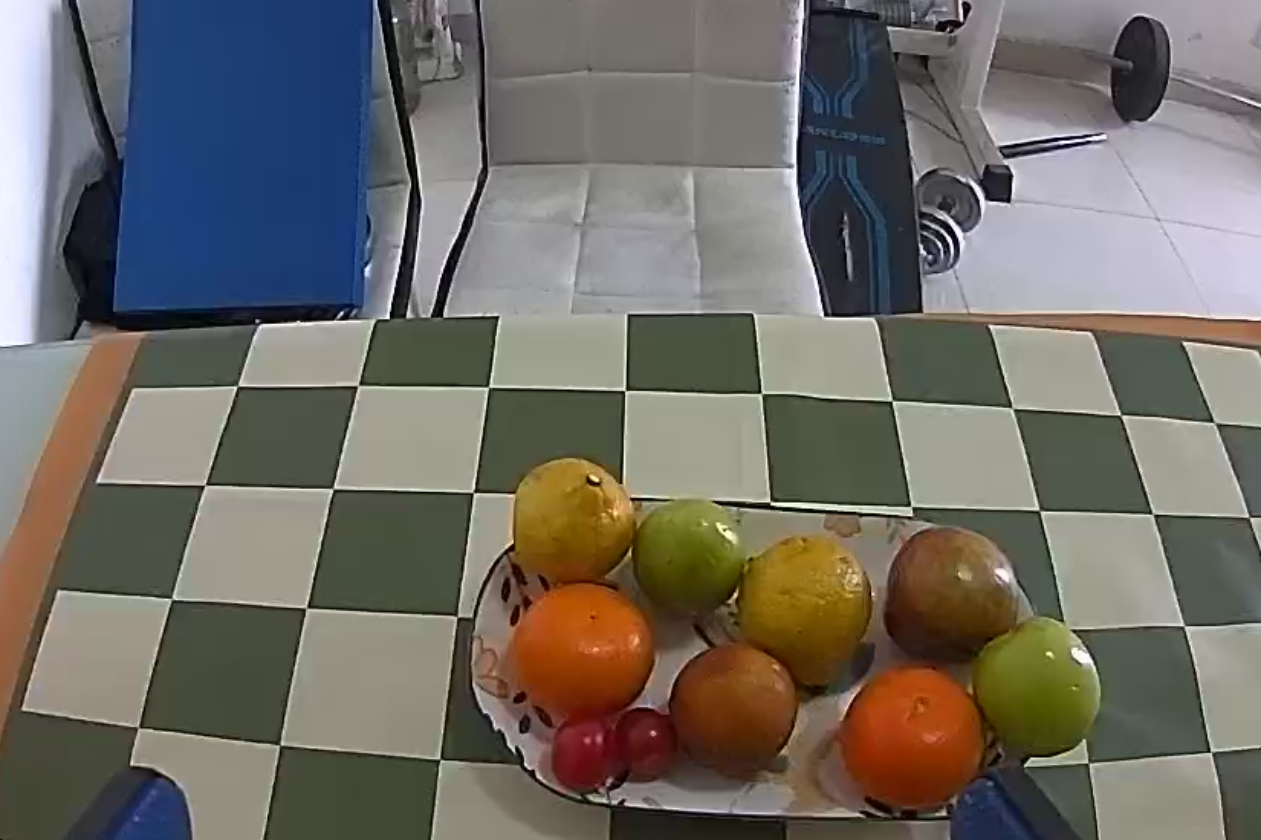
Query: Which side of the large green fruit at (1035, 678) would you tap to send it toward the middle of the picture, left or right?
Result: right
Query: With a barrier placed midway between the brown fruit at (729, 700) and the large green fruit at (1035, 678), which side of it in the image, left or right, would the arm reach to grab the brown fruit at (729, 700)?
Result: left
